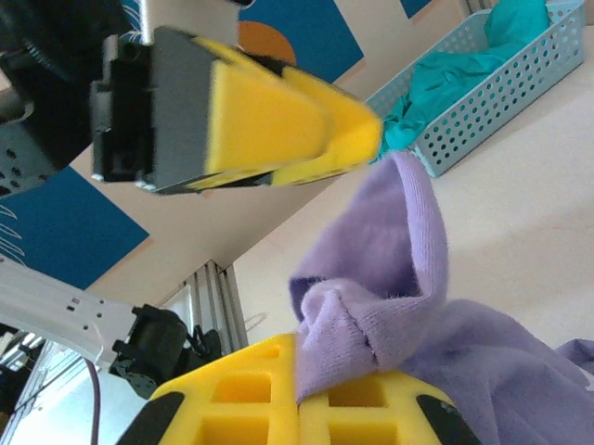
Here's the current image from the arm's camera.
Q1. distance from camera to the basket located at x=501, y=88?
A) 87.2 centimeters B) 48.5 centimeters
A1. B

Q2. Which is closer: point x=296, y=393, point x=414, y=146?
A) point x=296, y=393 B) point x=414, y=146
A2. A

Q3. Find the depth of point x=502, y=44.
A) 58.8 centimeters B) 28.3 centimeters
A3. A

Q4. Depth estimate for point x=508, y=248, please.
A) 15.2 centimeters B) 9.6 centimeters C) 24.0 centimeters D) 37.9 centimeters
A4. D

Q5. Depth to point x=487, y=80, please.
A) 46.7 centimeters B) 84.3 centimeters C) 152.1 centimeters D) 25.9 centimeters
A5. A

Q6. How far is it from point x=487, y=80 over to point x=502, y=44?
A) 12.3 centimeters B) 18.4 centimeters
A6. B

